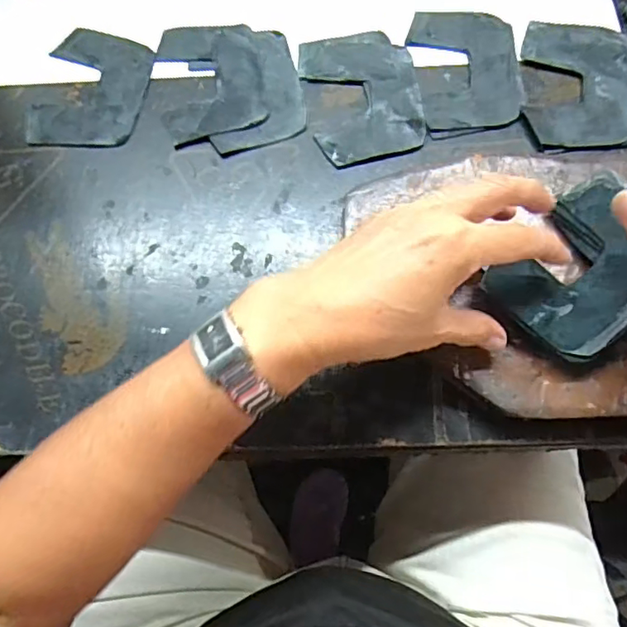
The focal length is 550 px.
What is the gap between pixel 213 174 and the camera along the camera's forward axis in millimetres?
385

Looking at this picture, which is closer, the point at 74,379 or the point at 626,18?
the point at 74,379

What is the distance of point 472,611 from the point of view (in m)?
0.382

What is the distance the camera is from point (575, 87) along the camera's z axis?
406 millimetres

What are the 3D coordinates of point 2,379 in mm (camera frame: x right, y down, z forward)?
(-192, 40, 339)

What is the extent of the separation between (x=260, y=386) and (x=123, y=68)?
0.944 feet

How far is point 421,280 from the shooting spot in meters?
0.255

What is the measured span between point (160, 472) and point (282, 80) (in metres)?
0.292

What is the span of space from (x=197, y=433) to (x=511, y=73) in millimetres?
346

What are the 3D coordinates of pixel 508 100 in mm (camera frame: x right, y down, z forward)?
(142, -155, 401)

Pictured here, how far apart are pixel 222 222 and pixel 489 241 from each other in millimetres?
183

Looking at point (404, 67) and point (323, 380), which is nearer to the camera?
point (323, 380)

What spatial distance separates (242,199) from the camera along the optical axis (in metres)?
0.379

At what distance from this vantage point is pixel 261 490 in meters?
1.030

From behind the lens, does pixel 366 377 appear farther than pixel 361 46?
No

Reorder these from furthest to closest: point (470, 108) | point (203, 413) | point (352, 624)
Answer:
point (470, 108) → point (352, 624) → point (203, 413)

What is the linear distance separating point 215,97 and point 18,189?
0.151 m

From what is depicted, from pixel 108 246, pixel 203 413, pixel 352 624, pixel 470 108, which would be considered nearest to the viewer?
pixel 203 413

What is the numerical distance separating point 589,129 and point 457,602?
347mm

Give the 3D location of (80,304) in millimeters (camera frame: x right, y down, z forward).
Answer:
(-150, -6, 355)

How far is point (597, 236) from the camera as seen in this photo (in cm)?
33.3

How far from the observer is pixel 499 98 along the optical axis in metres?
0.402

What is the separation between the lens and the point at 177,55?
1.338ft
